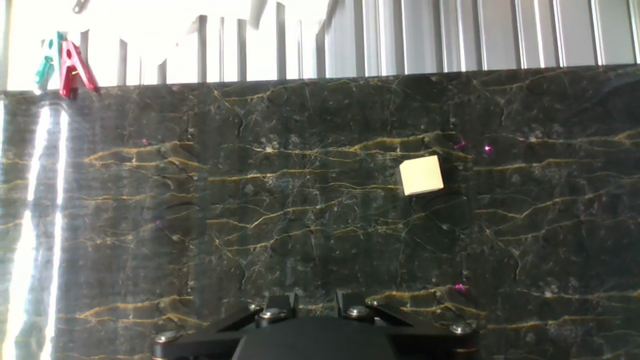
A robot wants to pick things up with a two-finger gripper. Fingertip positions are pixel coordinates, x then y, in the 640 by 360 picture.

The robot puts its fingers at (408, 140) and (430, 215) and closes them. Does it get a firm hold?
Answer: Yes

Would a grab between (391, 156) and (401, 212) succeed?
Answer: No

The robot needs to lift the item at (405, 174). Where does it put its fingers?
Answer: [[391, 181], [445, 173]]

